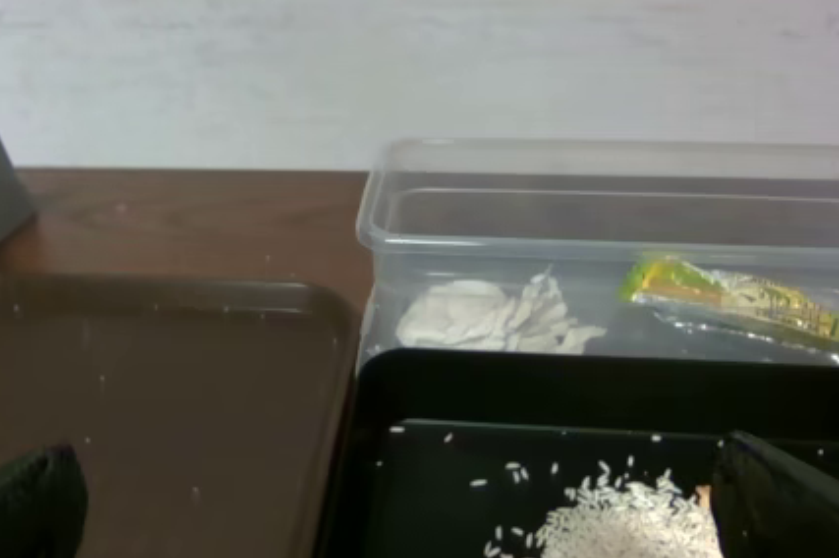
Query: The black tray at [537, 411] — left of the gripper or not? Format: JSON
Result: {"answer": false}
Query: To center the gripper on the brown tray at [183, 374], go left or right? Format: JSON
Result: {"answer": "left"}
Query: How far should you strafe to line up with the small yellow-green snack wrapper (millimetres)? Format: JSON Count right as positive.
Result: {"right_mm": 195}
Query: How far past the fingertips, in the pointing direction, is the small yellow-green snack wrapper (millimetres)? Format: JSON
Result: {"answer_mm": 234}
